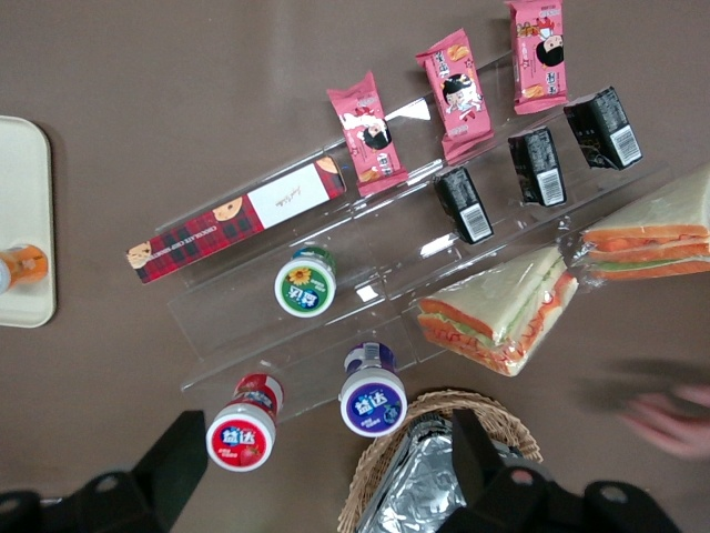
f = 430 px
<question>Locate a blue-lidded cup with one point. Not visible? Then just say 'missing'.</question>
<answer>(374, 403)</answer>
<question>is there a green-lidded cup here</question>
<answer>Yep</answer>
